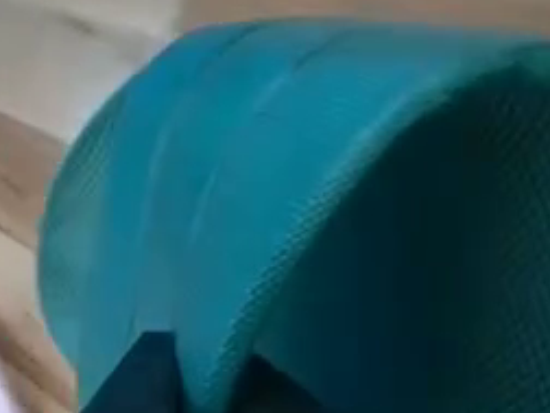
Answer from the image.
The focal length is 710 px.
Where along the depth axis is pixel x=426, y=86, counting from the camera?
approx. 86 millimetres
Which is the more faraway one, pixel x=321, y=278 or pixel x=140, y=400?
pixel x=321, y=278
From the camera, how far is pixel x=324, y=55?
approx. 104 millimetres
what is distance of pixel x=548, y=3 to the camera
approx. 176 millimetres
